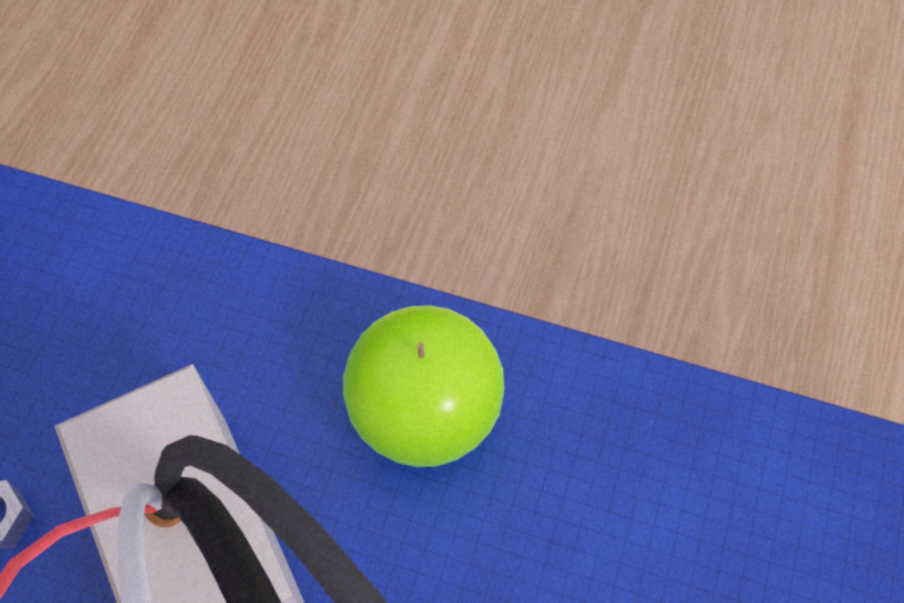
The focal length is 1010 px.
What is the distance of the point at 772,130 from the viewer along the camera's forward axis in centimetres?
141.0

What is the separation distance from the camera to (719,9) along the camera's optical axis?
1.51m

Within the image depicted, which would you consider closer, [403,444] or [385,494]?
[403,444]

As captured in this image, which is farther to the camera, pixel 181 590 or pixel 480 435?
pixel 480 435

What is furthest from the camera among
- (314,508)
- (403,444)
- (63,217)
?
(63,217)

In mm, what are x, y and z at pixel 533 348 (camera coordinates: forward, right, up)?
(474, 38, -22)

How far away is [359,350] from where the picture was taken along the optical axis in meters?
0.42

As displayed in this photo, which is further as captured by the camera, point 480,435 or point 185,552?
point 480,435

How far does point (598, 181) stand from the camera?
1.37 m

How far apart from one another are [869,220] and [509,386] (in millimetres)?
1035

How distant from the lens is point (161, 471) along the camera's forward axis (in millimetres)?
320

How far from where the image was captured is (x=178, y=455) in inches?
11.18

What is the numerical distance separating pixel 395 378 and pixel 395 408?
12 mm

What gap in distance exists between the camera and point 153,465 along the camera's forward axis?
381 mm

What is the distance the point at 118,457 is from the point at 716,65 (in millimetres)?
1258

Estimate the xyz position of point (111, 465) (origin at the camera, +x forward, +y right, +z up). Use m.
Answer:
(0.381, -0.128, -0.062)

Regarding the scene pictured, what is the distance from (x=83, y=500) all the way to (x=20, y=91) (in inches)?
48.36

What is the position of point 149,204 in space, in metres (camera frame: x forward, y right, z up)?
(1.358, -0.406, 0.129)

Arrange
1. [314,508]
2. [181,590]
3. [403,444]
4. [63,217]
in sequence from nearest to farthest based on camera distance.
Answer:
[181,590], [403,444], [314,508], [63,217]

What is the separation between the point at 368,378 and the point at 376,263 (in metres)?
0.92

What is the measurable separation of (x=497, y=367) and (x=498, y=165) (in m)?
0.99

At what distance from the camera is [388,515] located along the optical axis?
1.438 ft

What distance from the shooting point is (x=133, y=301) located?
48.5cm
